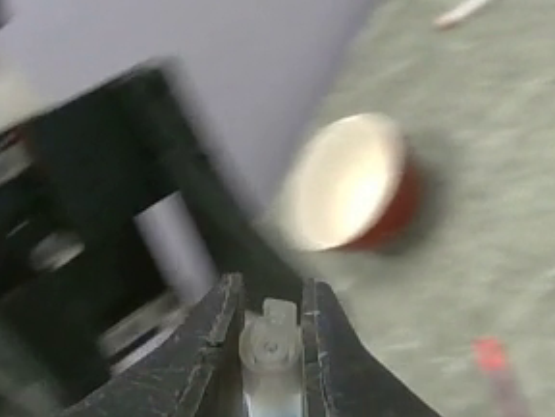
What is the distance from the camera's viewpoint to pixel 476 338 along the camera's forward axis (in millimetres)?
535

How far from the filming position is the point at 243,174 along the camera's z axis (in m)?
0.80

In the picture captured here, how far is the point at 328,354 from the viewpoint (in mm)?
102

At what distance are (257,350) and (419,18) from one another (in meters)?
0.63

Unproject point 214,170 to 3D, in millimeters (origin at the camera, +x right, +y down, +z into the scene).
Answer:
(-23, -14, 279)

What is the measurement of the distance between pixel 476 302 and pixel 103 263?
1.121 feet

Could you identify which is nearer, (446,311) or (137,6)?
(446,311)

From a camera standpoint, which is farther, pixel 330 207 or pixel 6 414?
pixel 330 207

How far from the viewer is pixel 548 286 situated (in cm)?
50.5

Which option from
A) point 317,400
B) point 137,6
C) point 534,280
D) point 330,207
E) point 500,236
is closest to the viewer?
point 317,400

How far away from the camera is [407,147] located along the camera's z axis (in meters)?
0.66

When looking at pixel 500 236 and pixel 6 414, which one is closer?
pixel 6 414

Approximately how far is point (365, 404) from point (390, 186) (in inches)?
19.48

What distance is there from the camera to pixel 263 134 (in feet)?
2.61

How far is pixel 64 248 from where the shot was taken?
0.28 meters

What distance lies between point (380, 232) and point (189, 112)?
1.112ft

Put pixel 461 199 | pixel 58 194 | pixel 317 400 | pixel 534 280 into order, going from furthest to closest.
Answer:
pixel 461 199 > pixel 534 280 > pixel 58 194 > pixel 317 400

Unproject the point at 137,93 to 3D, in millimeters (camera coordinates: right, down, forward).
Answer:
(-51, -42, 281)

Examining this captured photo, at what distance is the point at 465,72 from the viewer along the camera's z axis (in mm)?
641

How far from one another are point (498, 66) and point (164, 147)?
16.16 inches

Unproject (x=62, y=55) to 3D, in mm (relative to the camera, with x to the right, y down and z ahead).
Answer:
(-191, -137, 679)

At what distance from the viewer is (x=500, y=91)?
60.3 centimetres

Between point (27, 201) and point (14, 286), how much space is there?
0.100 feet
